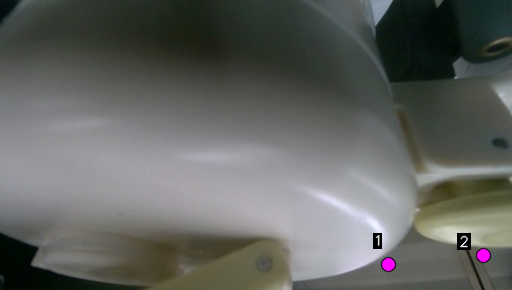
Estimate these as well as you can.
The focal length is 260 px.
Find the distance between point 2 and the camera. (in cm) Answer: About 103.9 centimetres.
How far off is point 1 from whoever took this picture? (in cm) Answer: 125.2 centimetres from the camera.
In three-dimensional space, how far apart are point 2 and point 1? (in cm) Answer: 36.9 centimetres
